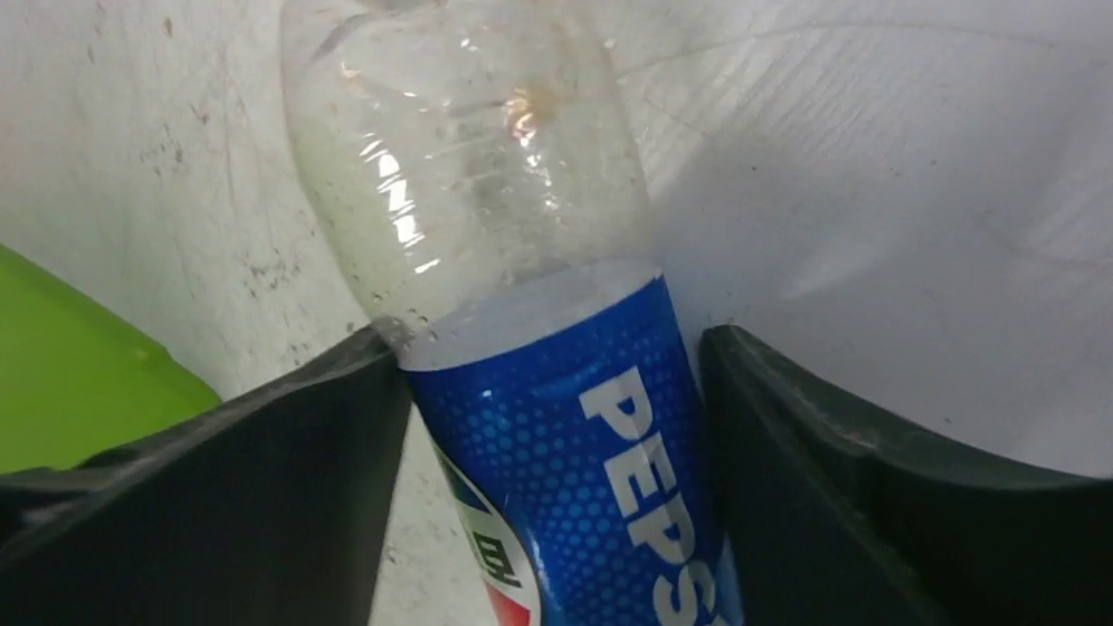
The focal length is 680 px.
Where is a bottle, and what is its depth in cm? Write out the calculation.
Position in the image: (468, 165)
Endpoints: (388, 340), (653, 260)
Span in pixels = sqrt((653 - 388)^2 + (340 - 260)^2) = 277 px
Real span ≈ 5.2 cm
Distance = focal length * real span / span in pixels = 680 * 5.2 / 277 = 12.8 cm
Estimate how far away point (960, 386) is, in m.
0.132
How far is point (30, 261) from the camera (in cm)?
28.2
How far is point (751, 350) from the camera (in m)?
0.123
